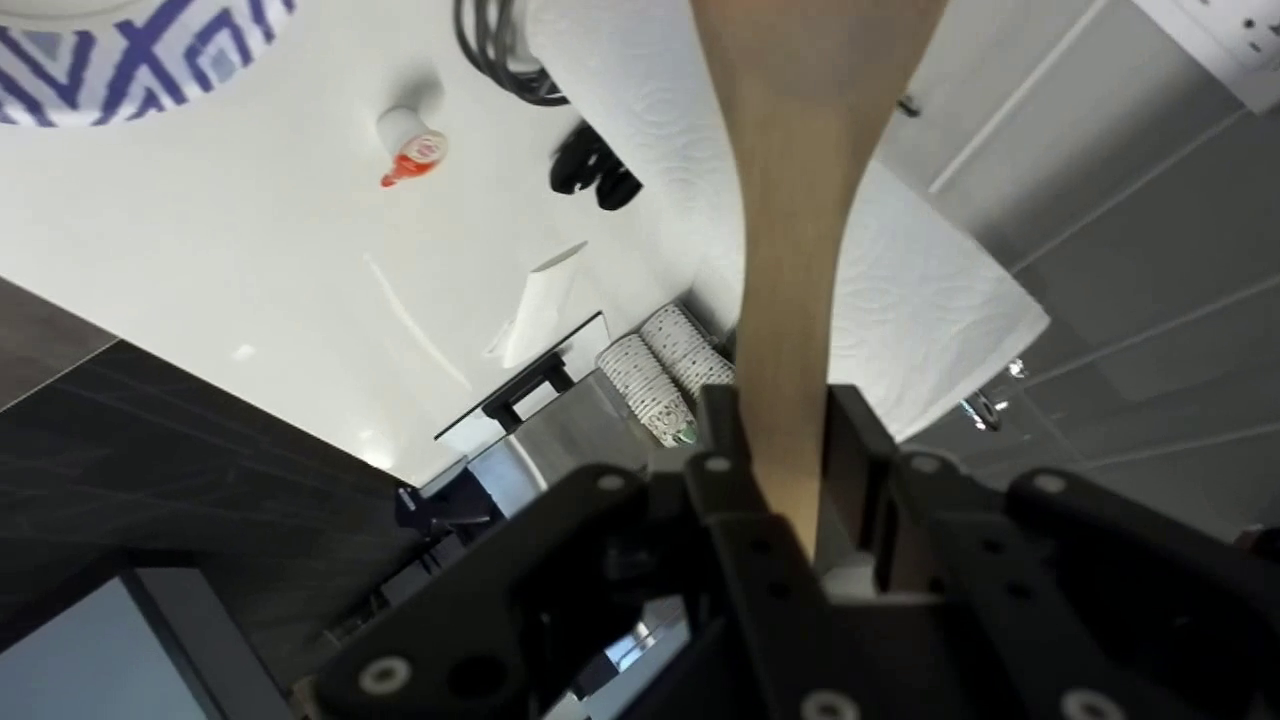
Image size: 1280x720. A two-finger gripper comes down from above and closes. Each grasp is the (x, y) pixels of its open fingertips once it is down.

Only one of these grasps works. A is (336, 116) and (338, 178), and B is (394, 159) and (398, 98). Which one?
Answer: B

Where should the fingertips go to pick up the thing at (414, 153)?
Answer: [[355, 166], [429, 99]]

